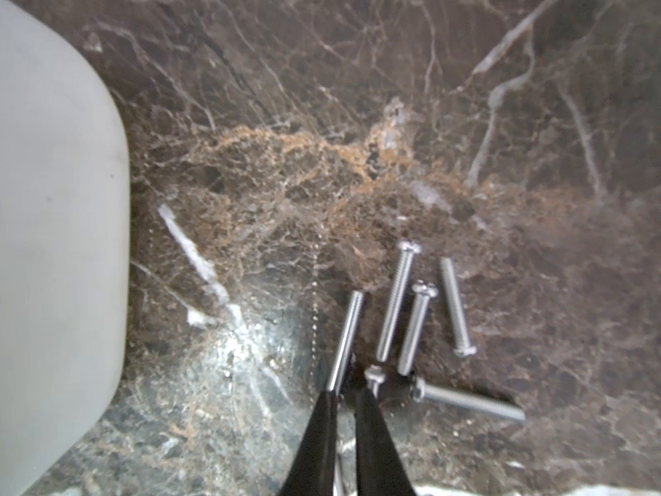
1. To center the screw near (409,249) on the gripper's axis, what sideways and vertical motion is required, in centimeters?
2.2 centimeters to the right; 4.5 centimeters up
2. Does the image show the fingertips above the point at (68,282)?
no
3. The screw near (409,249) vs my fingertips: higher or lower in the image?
higher
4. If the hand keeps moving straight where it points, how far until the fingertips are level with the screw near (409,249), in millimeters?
23 millimeters
